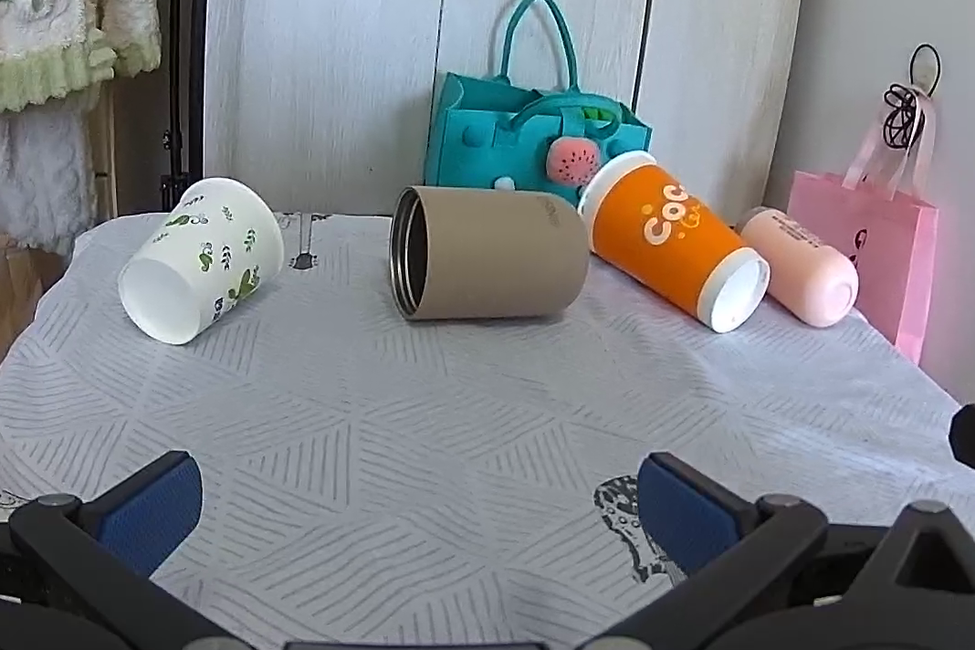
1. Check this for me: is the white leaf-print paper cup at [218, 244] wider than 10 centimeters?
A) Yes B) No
B) No
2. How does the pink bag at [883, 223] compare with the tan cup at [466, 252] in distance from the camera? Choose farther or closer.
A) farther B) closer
A) farther
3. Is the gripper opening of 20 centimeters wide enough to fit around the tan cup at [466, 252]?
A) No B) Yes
B) Yes
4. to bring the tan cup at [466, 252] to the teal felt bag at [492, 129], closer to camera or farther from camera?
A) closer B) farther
B) farther
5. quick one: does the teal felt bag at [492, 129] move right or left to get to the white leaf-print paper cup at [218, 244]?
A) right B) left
B) left
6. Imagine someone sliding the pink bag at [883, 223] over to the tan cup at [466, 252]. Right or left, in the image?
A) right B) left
B) left
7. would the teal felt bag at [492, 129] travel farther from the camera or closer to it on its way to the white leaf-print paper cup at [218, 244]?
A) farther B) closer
B) closer
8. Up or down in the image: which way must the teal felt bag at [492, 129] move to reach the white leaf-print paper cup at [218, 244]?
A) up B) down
B) down
